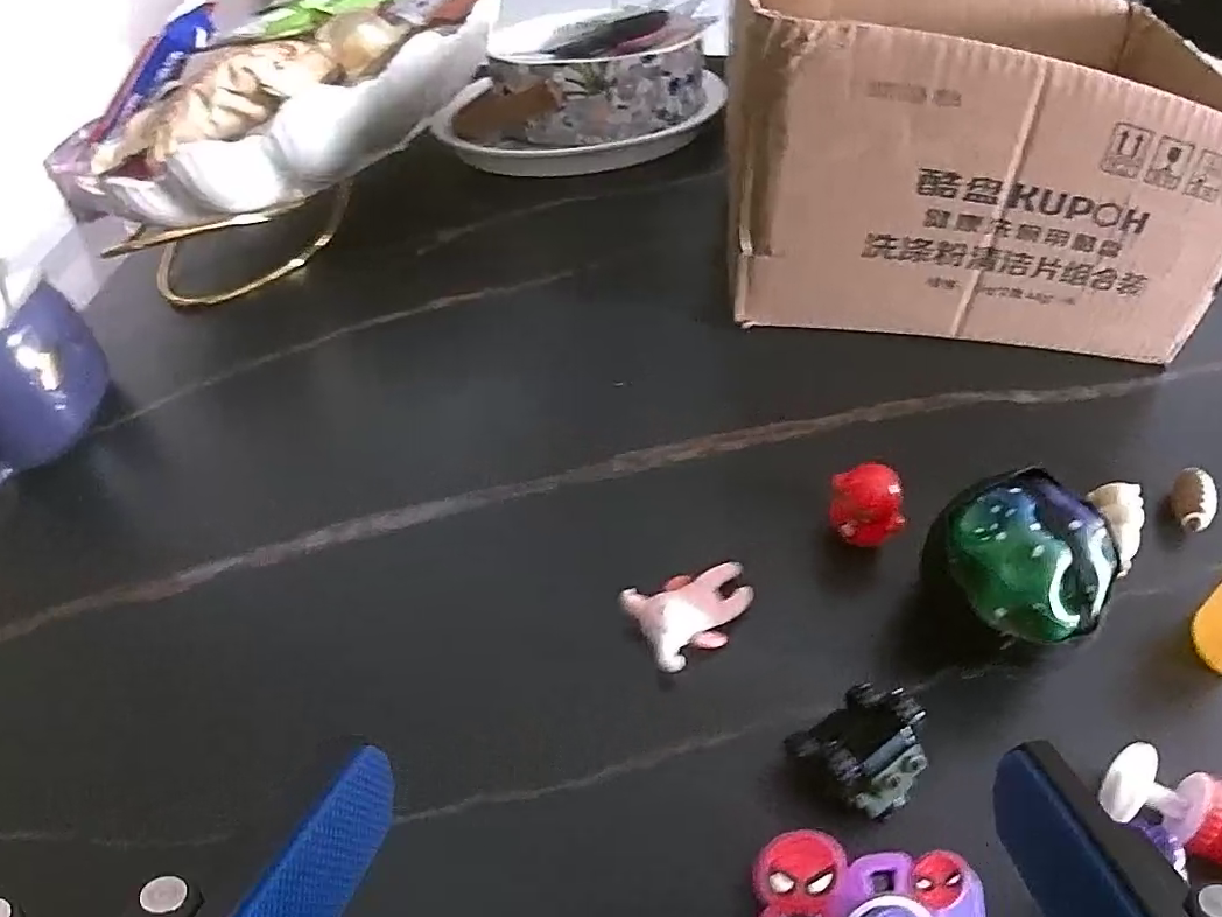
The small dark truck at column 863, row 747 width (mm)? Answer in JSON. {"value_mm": 34}
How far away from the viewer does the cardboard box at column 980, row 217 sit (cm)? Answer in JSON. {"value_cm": 25.2}
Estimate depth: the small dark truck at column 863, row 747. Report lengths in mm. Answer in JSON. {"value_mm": 180}
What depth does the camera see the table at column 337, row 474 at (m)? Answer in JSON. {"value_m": 0.273}
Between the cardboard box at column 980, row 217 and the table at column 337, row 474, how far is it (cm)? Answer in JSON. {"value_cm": 28.2}
